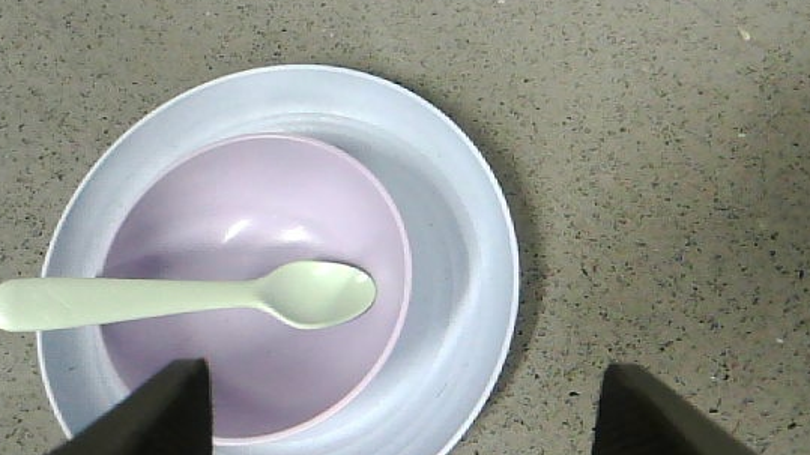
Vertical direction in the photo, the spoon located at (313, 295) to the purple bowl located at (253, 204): up.
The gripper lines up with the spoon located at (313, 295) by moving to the left.
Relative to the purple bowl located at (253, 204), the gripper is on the right.
